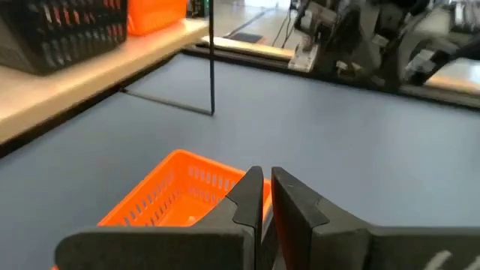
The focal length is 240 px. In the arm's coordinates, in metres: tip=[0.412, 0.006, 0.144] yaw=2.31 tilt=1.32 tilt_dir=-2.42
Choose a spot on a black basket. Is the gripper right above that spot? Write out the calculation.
Black basket: at (57, 32)
Spot straight below the gripper: below the image
Error right in the image ~ -0.144 m
Error up in the image ~ 0.103 m
Image right, in the arm's axes = (cos(yaw), sin(yaw)) = (cos(2.31), sin(2.31)) = (-0.674, 0.739)
Image up, in the arm's axes = (-sin(yaw), cos(yaw)) = (-0.739, -0.674)
Move = error right * image right + error up * image up = -0.144 * (-0.674, 0.739) + 0.103 * (-0.739, -0.674) = (0.021, -0.176) m
Goal = tip + move = (0.412, 0.006) + (0.021, -0.176) = (0.433, -0.170) m
Length of the move = sqrt(0.021**2 + (-0.176)**2) = 0.177 m
Lined up (within 0.02 m)? 0.177 >= 0.02, so no
